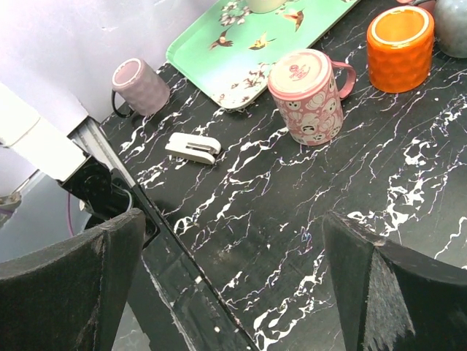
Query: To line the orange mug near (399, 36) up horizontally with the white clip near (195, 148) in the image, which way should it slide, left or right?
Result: left
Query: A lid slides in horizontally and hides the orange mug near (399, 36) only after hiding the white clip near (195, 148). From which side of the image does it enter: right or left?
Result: left
